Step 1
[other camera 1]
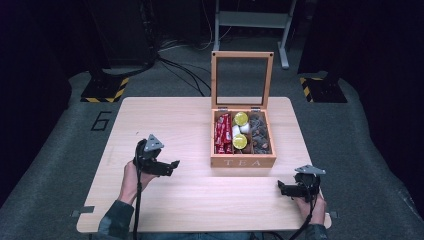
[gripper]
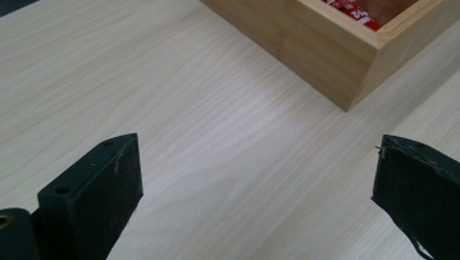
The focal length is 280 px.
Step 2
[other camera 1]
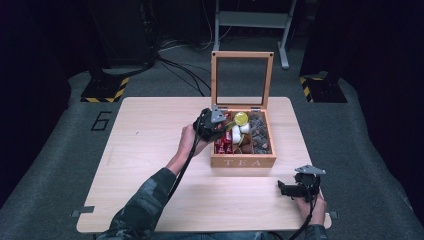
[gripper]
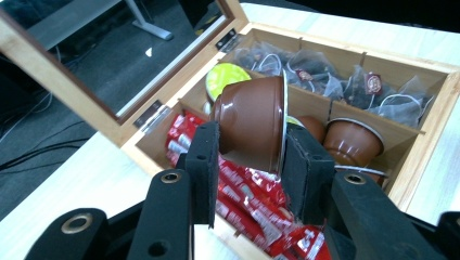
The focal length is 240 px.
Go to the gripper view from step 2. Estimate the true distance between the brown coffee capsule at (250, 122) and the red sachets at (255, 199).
approximately 3.5 in
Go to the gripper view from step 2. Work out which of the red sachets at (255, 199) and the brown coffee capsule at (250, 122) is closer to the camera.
the brown coffee capsule
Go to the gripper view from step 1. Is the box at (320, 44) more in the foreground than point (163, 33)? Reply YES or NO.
YES
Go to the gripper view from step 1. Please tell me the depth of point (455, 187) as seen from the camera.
approximately 2.6 in
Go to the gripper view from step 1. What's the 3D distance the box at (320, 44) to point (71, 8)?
approximately 12.5 in
